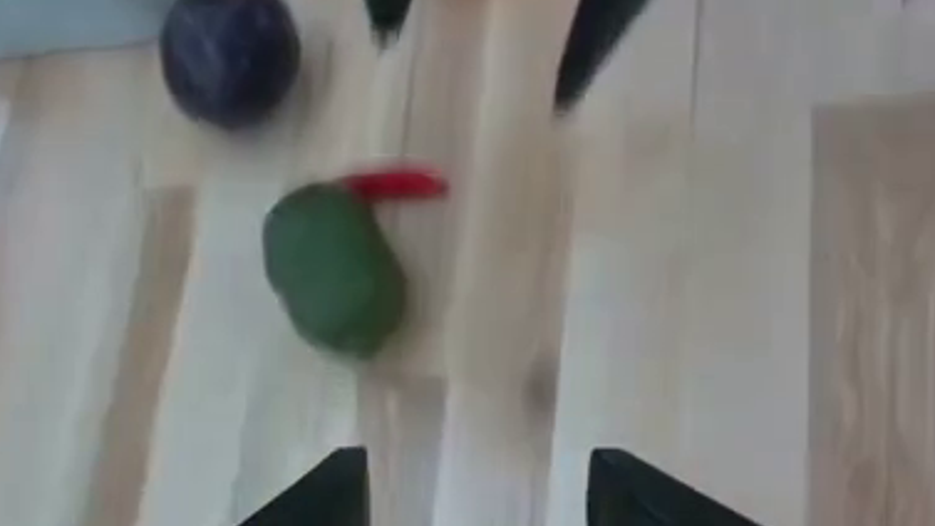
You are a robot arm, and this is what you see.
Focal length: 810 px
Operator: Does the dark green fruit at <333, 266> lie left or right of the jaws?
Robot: Left.
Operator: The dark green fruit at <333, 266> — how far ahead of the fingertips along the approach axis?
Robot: 7.8 inches.
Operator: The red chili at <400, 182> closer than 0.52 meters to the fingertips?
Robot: Yep.
